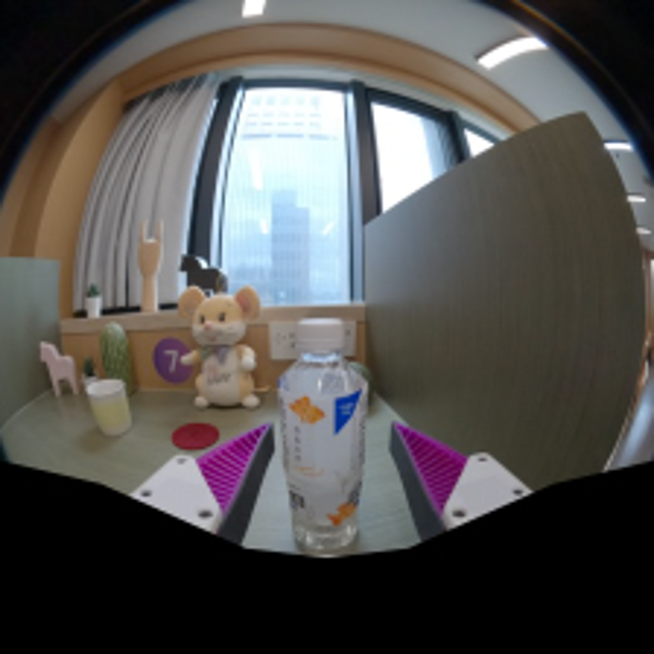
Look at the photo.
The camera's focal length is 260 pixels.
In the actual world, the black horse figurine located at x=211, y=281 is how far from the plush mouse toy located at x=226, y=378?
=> Around 0.264 m.
